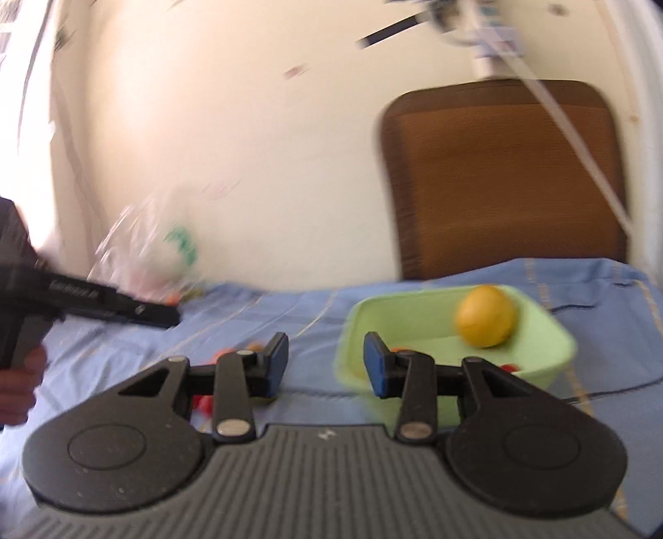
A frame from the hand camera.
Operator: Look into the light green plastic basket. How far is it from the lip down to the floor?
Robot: Approximately 5.2 cm.
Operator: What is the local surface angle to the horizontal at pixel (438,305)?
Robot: Approximately 70°.
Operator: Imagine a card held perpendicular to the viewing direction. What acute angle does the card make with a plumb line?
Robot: Approximately 14°.
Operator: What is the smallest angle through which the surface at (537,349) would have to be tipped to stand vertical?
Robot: Approximately 14°.
